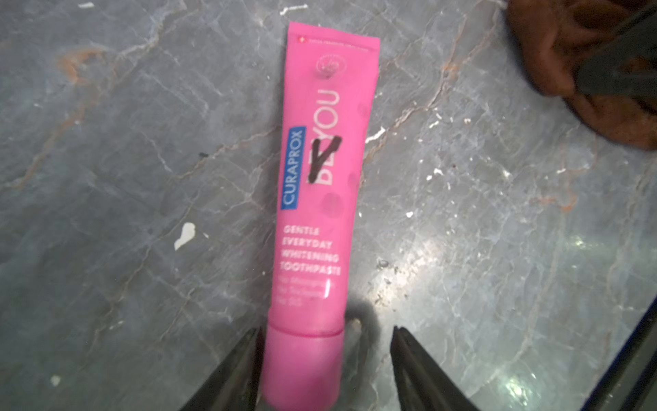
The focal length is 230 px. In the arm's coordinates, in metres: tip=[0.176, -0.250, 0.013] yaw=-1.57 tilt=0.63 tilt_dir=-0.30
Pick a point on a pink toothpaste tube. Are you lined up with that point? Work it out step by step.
Pink toothpaste tube: pixel (320, 178)
Where the gripper would land if lowered vertically: (326, 337)
Gap right in the image: about -0.006 m
Gap up in the image: about 0.057 m
Image right, in the arm's axes = (cos(yaw), sin(yaw)) = (cos(-1.57), sin(-1.57)) = (0.001, -1.000)
Image up, in the arm's axes = (-sin(yaw), cos(yaw)) = (1.000, 0.001)
Move = gap right * image right + gap up * image up = -0.006 * (0.001, -1.000) + 0.057 * (1.000, 0.001) = (0.057, 0.006) m
Target = tip + move = (0.176, -0.250) + (0.057, 0.006) = (0.233, -0.244) m
Length of the move = sqrt(0.057^2 + 0.006^2) = 0.057 m
Lined up (within 0.02 m)? 0.057 >= 0.02, so no
